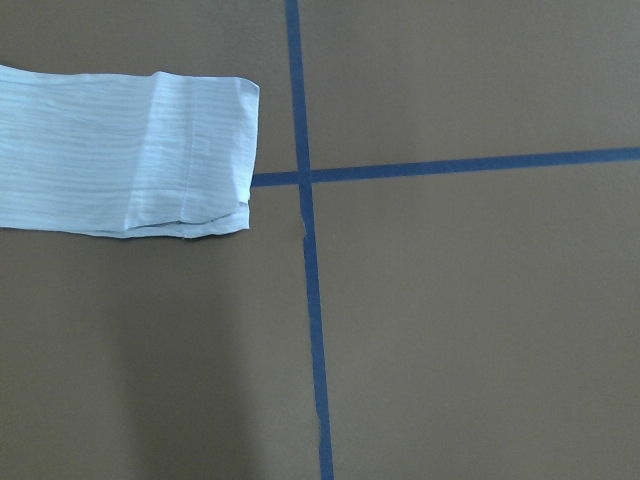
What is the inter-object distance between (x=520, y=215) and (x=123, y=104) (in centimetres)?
31.8

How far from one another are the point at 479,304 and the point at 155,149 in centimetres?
27.6

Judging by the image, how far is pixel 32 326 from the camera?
343mm

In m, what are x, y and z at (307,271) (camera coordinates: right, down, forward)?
(-0.011, 0.025, 0.355)

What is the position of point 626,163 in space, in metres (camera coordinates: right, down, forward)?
(0.244, -0.060, 0.369)

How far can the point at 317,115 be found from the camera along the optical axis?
0.357 meters

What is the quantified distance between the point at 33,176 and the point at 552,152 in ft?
1.310

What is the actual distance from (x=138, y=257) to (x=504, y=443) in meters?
0.317

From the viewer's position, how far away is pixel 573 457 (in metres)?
0.363

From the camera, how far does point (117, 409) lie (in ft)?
1.135

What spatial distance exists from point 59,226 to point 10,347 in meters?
0.097

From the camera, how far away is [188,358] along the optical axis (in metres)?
0.349

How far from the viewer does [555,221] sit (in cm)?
36.6

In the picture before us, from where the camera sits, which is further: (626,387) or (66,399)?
(626,387)

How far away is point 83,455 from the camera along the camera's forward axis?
0.344m

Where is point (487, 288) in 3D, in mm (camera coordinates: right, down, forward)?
(130, 39, 362)

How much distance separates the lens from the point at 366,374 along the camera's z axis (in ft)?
1.169

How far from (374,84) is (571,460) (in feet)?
1.093

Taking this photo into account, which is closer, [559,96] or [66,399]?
[66,399]

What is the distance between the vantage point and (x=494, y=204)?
1.191 ft
